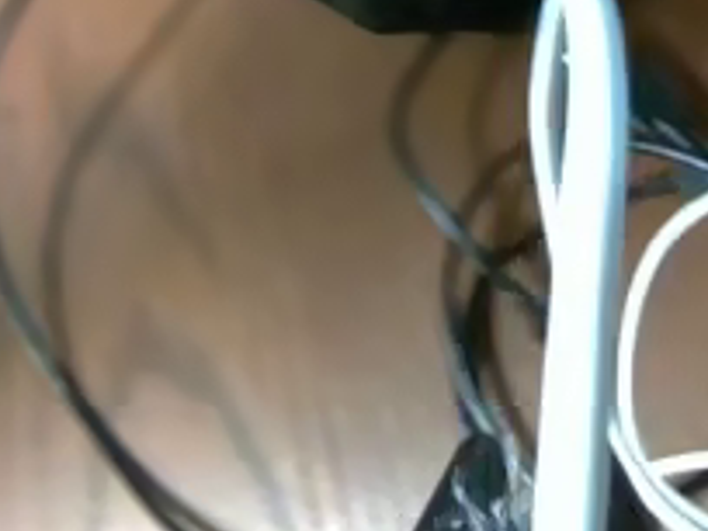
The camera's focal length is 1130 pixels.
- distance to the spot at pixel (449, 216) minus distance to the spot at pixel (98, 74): -7.3 centimeters
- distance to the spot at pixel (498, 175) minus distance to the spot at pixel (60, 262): -5.8 centimeters
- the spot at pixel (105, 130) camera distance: 41.7 centimeters
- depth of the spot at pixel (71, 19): 43.9 centimeters
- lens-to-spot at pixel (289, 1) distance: 40.2 centimeters
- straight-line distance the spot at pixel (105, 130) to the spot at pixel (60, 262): 4.9 centimeters
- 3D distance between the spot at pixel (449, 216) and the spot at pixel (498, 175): 2.0 centimeters
